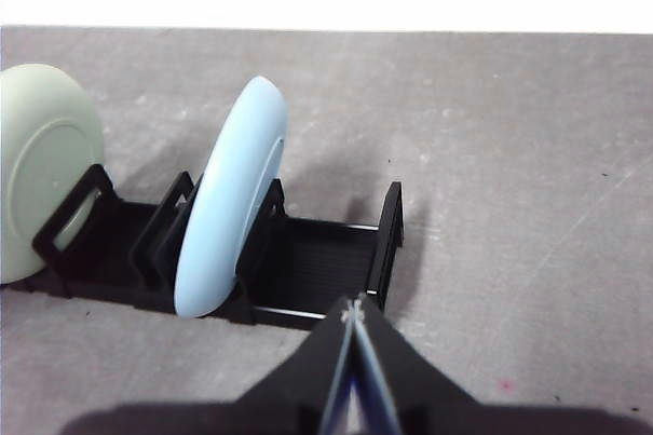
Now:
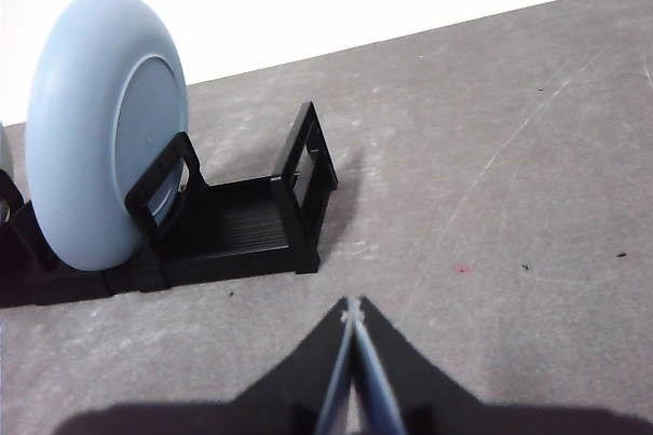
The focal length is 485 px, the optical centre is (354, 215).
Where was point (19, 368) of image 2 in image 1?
[131, 378]
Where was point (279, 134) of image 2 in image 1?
[348, 147]
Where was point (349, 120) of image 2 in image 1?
[417, 151]
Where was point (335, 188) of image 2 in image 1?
[400, 246]
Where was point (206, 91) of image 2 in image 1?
[270, 49]
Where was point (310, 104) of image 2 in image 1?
[399, 184]
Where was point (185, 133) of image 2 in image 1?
[278, 179]
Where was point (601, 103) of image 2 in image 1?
out of view
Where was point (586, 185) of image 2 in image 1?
[623, 319]
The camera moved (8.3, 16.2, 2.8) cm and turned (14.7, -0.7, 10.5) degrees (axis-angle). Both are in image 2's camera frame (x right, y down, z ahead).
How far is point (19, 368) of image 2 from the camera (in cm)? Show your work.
Same point in image 1: (131, 378)
Lens distortion: small
With the camera's turn undone = (131, 378) rotated by (-14.7, 0.7, -10.5) degrees = (157, 577)
Parallax in y = 577 - 368 = 209 px
Pixels from centre = 577 - 215 = 362 px
Depth = (focal length * move down - pixels from centre * move ahead) / parallax = (485 * 16.2 - 362 * 2.8) / 209 = (7857 - 1013.6) / 209 = 6843.4 / 209 = 32.7 cm
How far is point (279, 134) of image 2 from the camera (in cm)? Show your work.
Same point in image 1: (348, 147)
Lens distortion: small
With the camera's turn undone = (348, 147) rotated by (-14.7, 0.7, -10.5) degrees = (353, 273)
Parallax in y = 273 - 134 = 139 px
Pixels from centre = 273 - 215 = 58 px
Depth = (focal length * move down - pixels from centre * move ahead) / parallax = (485 * 16.2 - 58 * 2.8) / 139 = (7857 - 162.4) / 139 = 7694.6 / 139 = 55.4 cm
